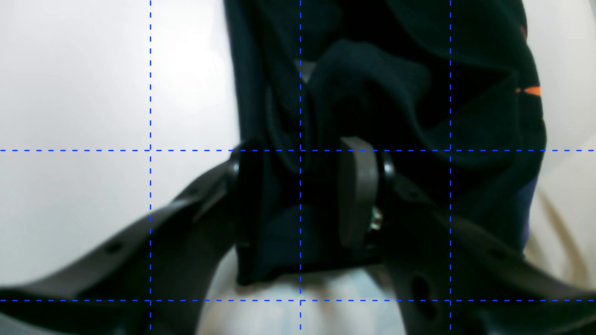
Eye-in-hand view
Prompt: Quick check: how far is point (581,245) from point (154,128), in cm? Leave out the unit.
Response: 41.2

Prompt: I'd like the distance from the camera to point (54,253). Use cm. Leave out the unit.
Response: 12.1

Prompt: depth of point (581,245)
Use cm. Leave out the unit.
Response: 26.3

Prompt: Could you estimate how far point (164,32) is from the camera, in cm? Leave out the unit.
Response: 14.6

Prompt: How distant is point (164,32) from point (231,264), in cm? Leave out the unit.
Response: 13.9

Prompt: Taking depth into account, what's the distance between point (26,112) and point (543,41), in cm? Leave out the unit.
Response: 42.6

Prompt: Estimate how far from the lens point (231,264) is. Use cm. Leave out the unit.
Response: 14.4

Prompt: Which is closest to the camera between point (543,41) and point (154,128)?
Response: point (154,128)

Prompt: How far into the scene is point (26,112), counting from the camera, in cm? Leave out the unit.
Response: 12.3

